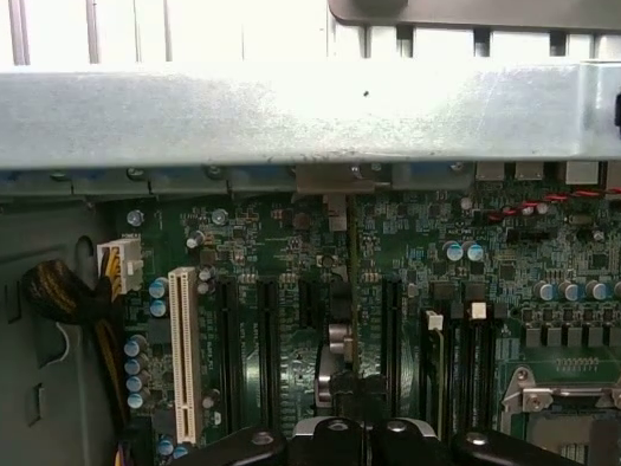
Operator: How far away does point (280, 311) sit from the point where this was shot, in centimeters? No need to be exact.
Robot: 23 cm
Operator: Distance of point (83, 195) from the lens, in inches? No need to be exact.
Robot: 5 in
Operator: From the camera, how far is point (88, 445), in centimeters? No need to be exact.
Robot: 22 cm
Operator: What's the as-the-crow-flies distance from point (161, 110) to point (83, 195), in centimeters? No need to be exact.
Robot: 6 cm
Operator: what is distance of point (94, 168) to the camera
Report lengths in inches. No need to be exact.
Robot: 3 in
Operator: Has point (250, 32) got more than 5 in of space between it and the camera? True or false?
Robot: true
